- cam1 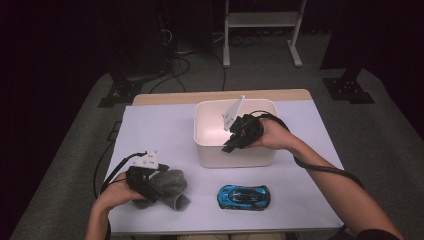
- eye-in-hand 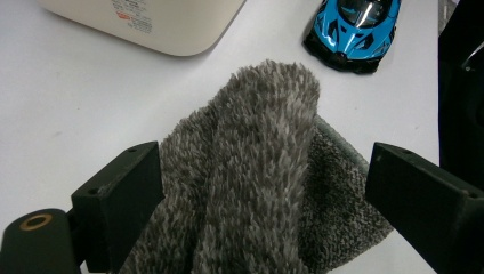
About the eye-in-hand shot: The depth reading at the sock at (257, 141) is 3.5 in.
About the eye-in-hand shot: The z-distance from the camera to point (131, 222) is 2.9 in.
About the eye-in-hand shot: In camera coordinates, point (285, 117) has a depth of 3.5 in.
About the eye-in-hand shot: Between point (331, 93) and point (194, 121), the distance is 4.8 in.
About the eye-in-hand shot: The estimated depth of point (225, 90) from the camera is 4.4 in.
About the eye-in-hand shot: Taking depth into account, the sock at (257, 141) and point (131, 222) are 1.9 in apart.
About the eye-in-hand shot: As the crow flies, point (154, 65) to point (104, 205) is 6.3 in.
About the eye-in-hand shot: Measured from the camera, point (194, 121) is 5.1 in away.
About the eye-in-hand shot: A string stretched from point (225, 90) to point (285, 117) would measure 1.4 in.
